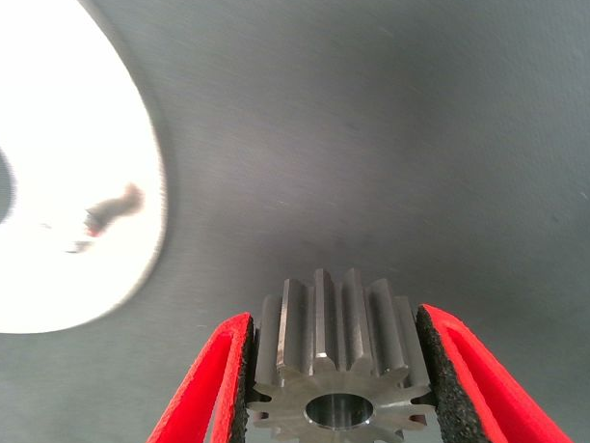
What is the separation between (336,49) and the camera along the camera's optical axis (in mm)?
95

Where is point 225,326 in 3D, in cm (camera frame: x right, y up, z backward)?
(-1.6, -2.4, -8.6)

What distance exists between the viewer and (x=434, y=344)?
80 millimetres

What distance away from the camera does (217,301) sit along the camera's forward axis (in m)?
0.138

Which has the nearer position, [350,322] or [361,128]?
[350,322]

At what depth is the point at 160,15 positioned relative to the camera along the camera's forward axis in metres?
0.094

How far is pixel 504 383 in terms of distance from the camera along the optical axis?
0.217 ft

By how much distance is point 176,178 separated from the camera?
11.3 centimetres

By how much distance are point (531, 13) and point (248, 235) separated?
9.7cm

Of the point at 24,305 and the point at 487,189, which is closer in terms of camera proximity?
the point at 487,189

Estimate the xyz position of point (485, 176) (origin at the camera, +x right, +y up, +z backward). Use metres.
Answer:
(0.056, 0.013, -0.109)

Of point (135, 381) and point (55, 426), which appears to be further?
point (55, 426)

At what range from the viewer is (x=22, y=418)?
182 mm

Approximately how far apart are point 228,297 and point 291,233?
0.037 metres

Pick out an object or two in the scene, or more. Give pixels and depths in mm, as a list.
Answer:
- gear (338, 380): 75 mm

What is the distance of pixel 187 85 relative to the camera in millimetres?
101

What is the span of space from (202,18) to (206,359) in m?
0.081

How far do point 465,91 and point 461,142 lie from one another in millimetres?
14
